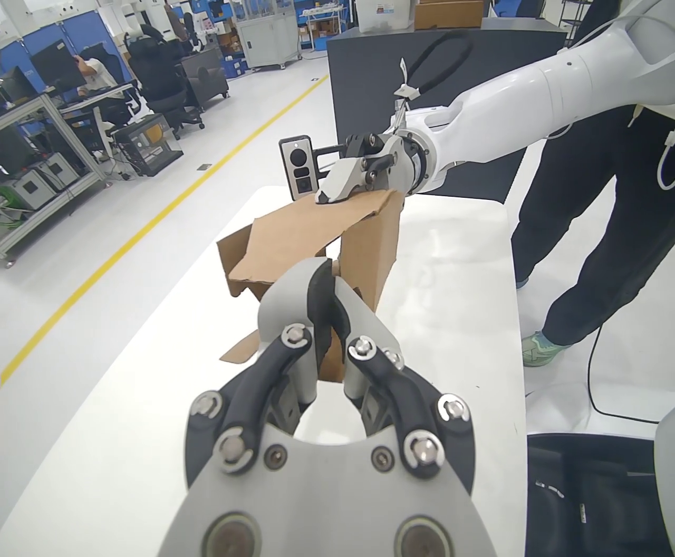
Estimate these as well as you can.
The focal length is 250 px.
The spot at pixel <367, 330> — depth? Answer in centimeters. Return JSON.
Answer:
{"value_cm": 9.8}
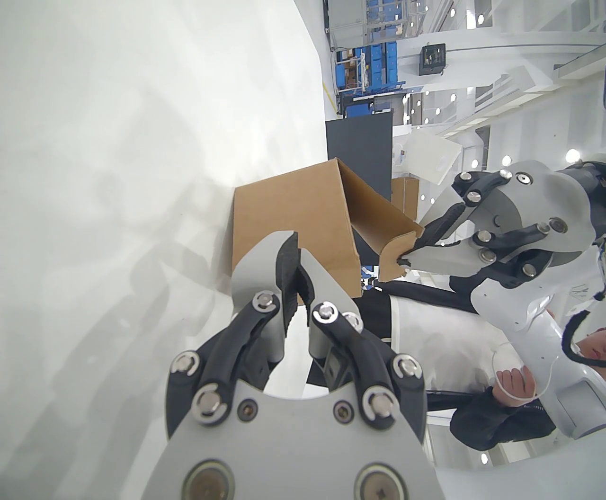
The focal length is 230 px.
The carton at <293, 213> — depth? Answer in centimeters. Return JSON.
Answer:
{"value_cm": 16.1}
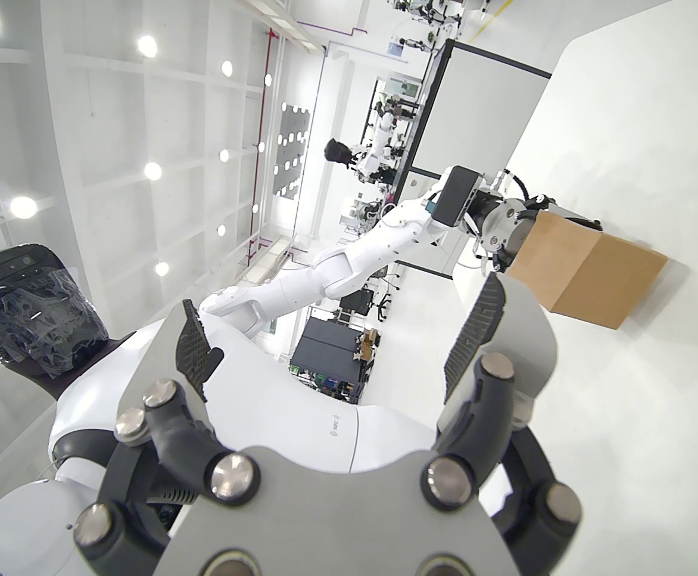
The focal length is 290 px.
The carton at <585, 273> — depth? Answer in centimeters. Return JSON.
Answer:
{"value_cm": 24.8}
